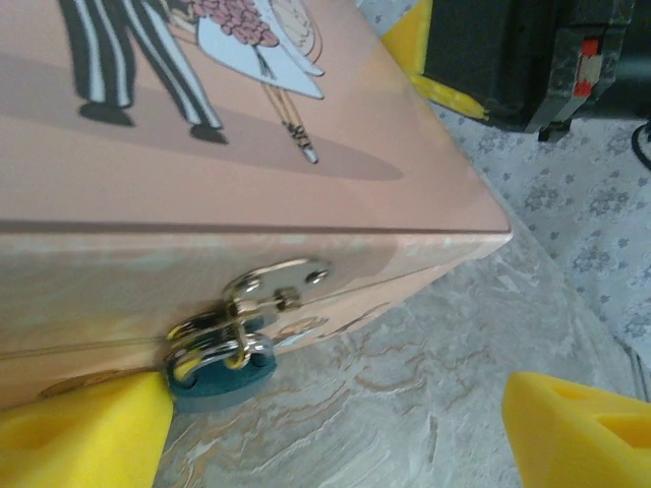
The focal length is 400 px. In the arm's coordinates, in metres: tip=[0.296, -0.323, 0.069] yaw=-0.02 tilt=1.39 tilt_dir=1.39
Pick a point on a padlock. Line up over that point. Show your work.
Padlock: at (219, 379)
Where the gripper would land: (219, 456)
Offset right in the image ≈ -0.023 m
Offset up in the image ≈ -0.001 m
Image right, in the arm's axes = (cos(yaw), sin(yaw)) = (cos(-0.02), sin(-0.02)) = (1.000, -0.020)
Image up, in the arm's axes = (-sin(yaw), cos(yaw)) = (0.020, 1.000)
Move = offset right * image right + offset up * image up = -0.023 * (1.000, -0.020) + (-0.001) * (0.020, 1.000) = (-0.023, -0.001) m
New position = tip + move = (0.296, -0.323) + (-0.023, -0.001) = (0.273, -0.324) m
Length of the move = sqrt((-0.023)^2 + (-0.001)^2) = 0.023 m
Lined up before the move (within 0.02 m)? 0.023 >= 0.02, so no
